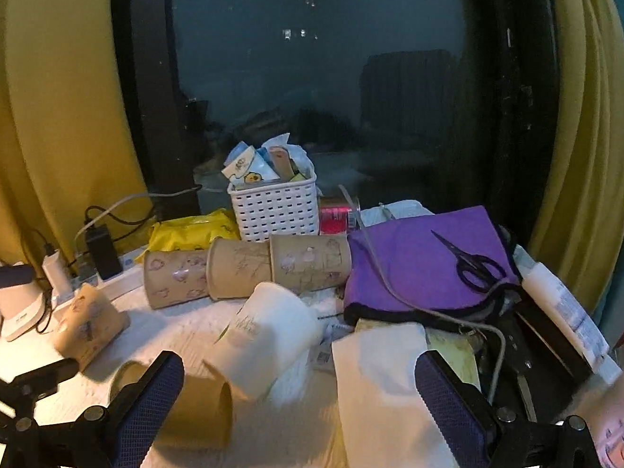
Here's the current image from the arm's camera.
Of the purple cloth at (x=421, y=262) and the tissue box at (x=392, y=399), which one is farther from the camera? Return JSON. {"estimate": "purple cloth"}
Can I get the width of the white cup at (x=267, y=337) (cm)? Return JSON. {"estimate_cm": 5.7}
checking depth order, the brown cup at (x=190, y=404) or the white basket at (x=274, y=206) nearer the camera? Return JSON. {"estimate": "brown cup"}
